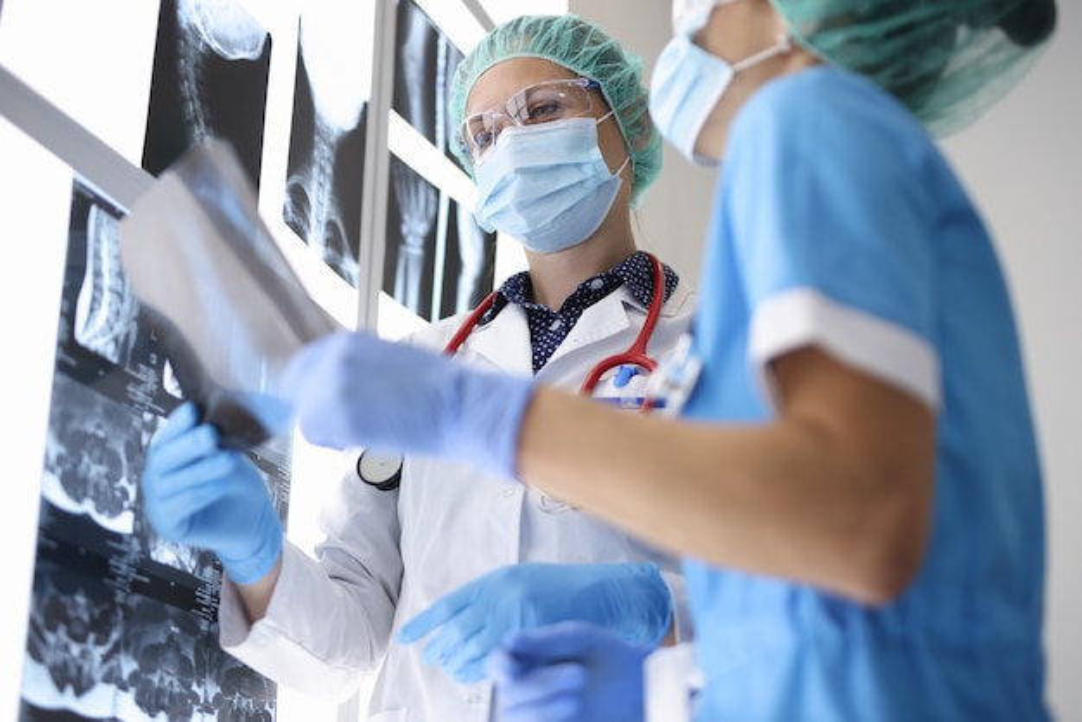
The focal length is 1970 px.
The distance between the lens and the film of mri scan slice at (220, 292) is one hundred fifty-five centimetres.
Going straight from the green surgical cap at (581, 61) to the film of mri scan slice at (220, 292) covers sixty-two centimetres.
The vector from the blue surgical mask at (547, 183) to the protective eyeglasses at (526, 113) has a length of eight centimetres.
